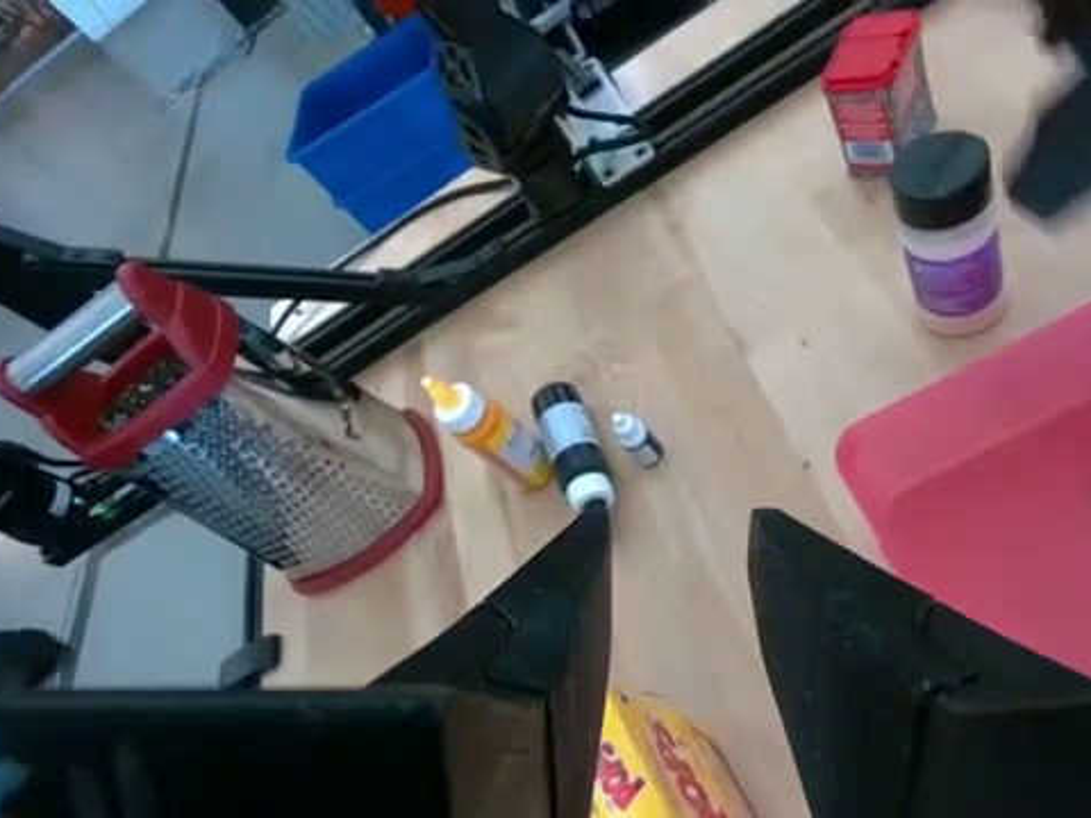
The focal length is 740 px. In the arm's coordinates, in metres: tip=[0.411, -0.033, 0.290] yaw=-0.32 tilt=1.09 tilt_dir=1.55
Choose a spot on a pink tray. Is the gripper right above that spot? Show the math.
Pink tray: at (1089, 485)
Going straight down, the gripper lands: below the picture
Gap right in the picture ≈ 0.094 m
Gap up in the picture ≈ 0.132 m
Picture right, in the arm's axes = (cos(yaw), sin(yaw)) = (cos(-0.32), sin(-0.32)) = (0.949, -0.315)
Picture up, in the arm's axes = (-sin(yaw), cos(yaw)) = (0.315, 0.949)
Move = gap right * picture right + gap up * picture up = 0.094 * (0.949, -0.315) + 0.132 * (0.315, 0.949) = (0.131, 0.096) m
Goal = tip + move = (0.411, -0.033) + (0.131, 0.096) = (0.542, 0.063) m
Distance to move = sqrt(0.131^2 + 0.096^2) = 0.162 m
Lined up (within 0.02 m)? 0.162 >= 0.02, so no
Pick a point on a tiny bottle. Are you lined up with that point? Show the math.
Tiny bottle: at (635, 435)
Going straight down, the gripper lands: below the picture
Gap right in the picture ≈ -0.124 m
Gap up in the picture ≈ 0.210 m
Picture right, in the arm's axes = (cos(yaw), sin(yaw)) = (cos(-0.32), sin(-0.32)) = (0.949, -0.315)
Picture up, in the arm's axes = (-sin(yaw), cos(yaw)) = (0.315, 0.949)
Move = gap right * picture right + gap up * picture up = -0.124 * (0.949, -0.315) + 0.210 * (0.315, 0.949) = (-0.052, 0.238) m
Goal = tip + move = (0.411, -0.033) + (-0.052, 0.238) = (0.359, 0.205) m
Distance to move = sqrt((-0.052)^2 + 0.238^2) = 0.244 m
Lined up (within 0.02 m)? 0.244 >= 0.02, so no
